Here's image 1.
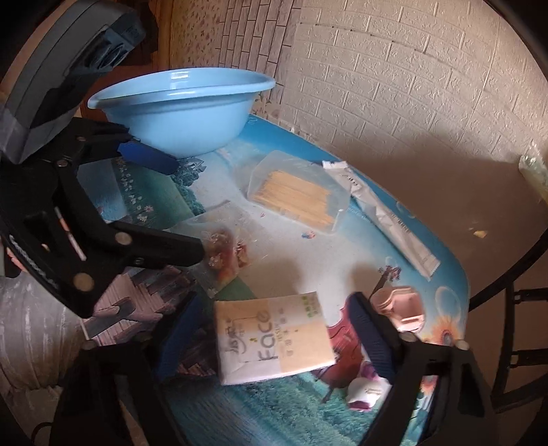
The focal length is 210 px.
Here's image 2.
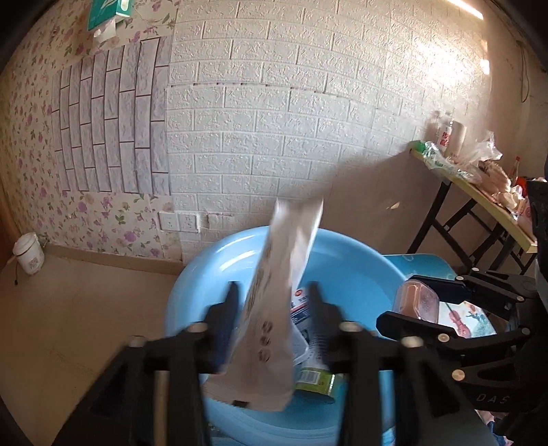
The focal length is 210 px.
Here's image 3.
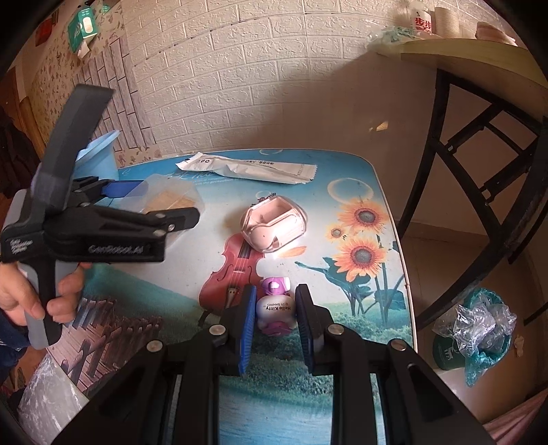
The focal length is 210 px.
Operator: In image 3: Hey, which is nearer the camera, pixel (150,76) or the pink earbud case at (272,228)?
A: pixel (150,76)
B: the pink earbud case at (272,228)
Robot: B
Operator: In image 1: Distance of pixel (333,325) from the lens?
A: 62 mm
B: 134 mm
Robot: B
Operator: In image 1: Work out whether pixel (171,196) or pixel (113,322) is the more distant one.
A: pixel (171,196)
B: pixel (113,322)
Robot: A
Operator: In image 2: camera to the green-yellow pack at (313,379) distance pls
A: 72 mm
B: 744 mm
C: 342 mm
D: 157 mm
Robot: D
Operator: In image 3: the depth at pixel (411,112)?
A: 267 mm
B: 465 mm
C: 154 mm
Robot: B
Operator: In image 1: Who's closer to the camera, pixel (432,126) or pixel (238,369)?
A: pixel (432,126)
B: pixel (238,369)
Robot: B
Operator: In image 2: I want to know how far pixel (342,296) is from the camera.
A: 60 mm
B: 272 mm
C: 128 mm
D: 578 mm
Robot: B
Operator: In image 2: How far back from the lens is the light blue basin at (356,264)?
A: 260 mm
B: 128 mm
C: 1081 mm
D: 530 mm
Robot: A
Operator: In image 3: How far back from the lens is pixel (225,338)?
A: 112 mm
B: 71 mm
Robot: B
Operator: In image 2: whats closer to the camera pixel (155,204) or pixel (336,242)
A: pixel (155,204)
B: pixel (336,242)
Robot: B
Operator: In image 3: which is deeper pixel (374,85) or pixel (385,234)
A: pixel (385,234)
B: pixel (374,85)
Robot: B
